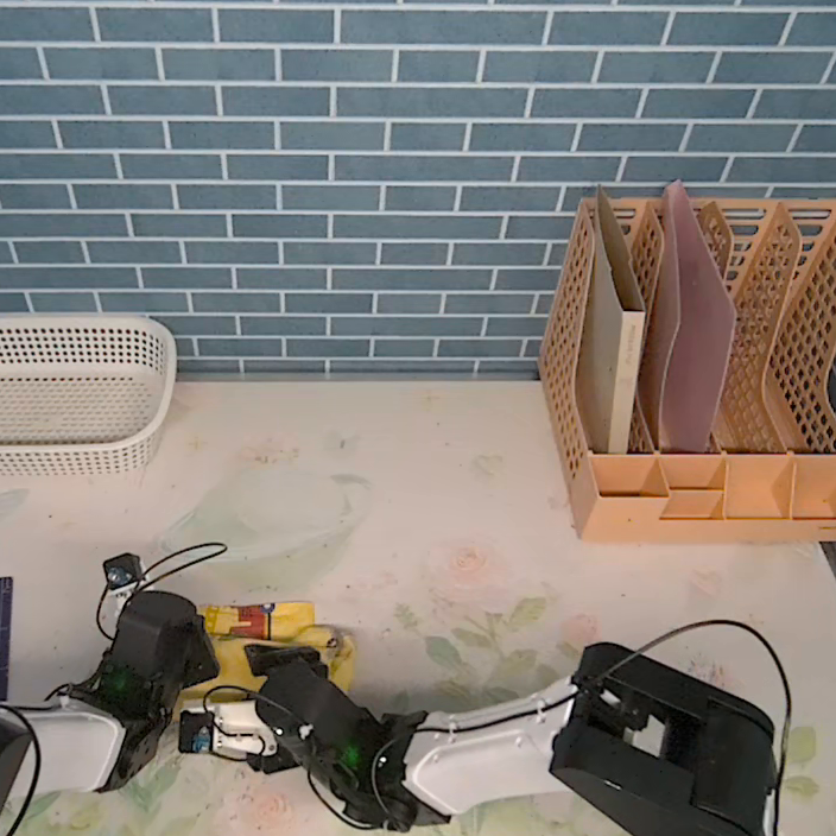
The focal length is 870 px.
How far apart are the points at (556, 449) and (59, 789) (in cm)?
77.4
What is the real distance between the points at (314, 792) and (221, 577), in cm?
34.0
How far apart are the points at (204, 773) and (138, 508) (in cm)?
35.2
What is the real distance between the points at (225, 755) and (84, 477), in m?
0.462
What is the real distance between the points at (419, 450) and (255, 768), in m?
0.477
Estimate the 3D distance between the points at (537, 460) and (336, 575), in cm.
31.7
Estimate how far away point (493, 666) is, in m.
0.967
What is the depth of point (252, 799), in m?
0.863
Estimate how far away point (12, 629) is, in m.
0.985
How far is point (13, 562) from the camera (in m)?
1.047
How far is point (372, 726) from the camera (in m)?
0.726
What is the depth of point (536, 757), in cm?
54.3
